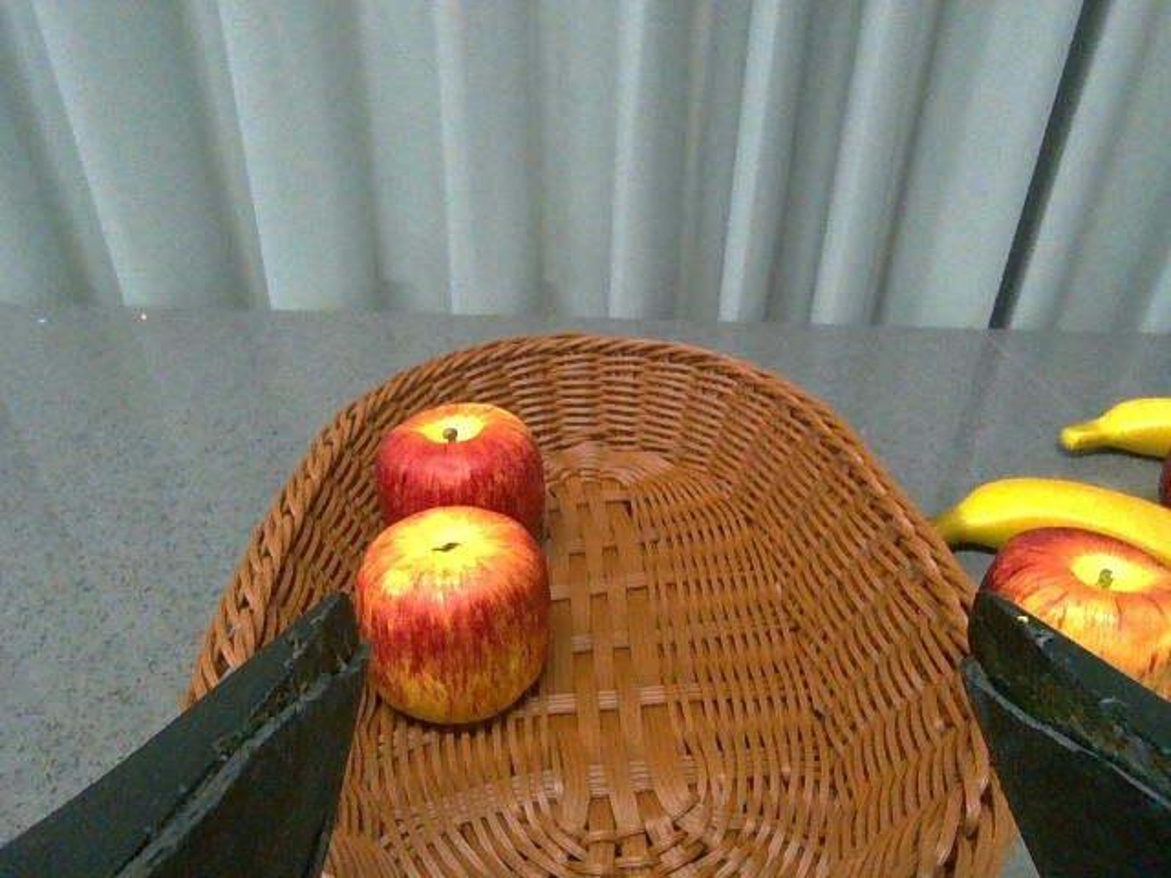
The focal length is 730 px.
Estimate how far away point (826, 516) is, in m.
0.313
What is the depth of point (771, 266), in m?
0.660
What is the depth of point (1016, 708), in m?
0.085
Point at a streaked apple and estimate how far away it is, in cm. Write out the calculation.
Position in the image: (452, 580)
Endpoints: (451, 507), (451, 723)
Size in the image = 723 - 507 = 216 px
Actual size ≈ 7.3 cm
Depth = focal length · actual size / size in the image = 730 · 7.3 / 216 = 24.7 cm
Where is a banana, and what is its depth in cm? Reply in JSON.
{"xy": [1137, 425], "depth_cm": 44.6}
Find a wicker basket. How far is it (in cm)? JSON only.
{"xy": [745, 708], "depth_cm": 26.5}
